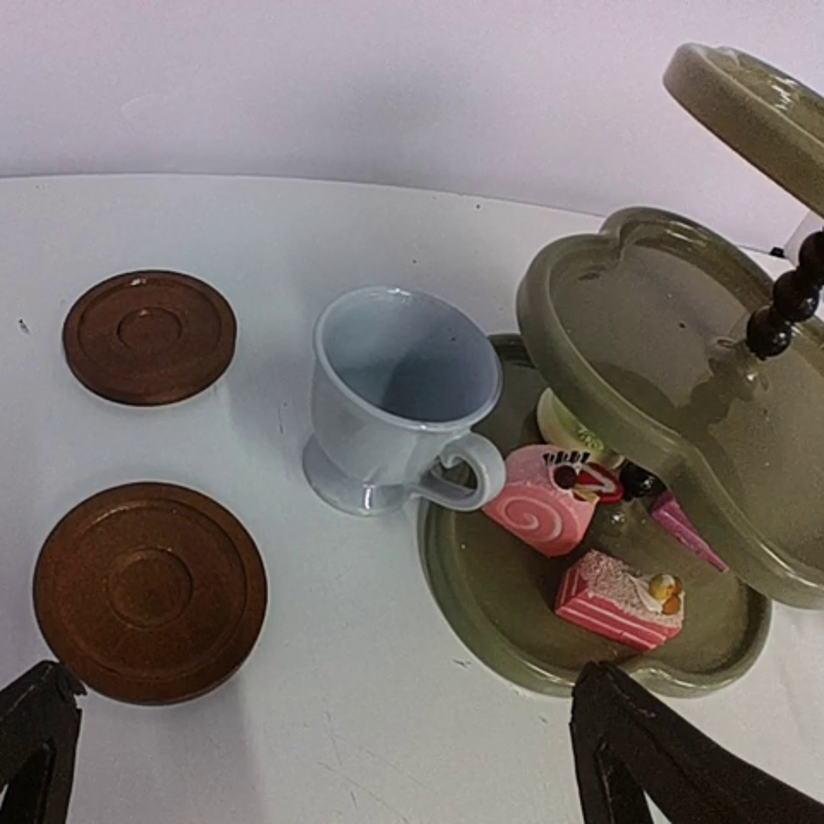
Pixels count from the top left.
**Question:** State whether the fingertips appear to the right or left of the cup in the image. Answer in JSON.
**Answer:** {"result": "left"}

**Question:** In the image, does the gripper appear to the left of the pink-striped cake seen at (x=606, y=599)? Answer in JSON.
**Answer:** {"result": true}

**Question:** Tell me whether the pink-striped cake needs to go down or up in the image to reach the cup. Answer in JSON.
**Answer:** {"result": "up"}

